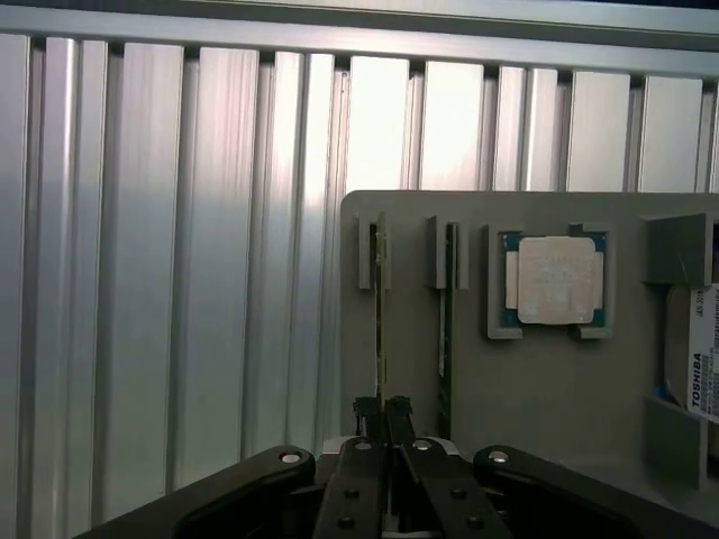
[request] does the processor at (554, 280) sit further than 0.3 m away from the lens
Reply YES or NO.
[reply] NO.
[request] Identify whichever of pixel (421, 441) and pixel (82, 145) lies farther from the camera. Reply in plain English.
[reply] Pixel (82, 145), it's more distant.
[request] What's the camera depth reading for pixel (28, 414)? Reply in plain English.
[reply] It's about 0.235 m away.
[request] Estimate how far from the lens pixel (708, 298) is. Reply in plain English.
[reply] It's 0.197 m away.
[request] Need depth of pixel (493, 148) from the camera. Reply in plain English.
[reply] Roughly 0.237 m from the viewpoint.
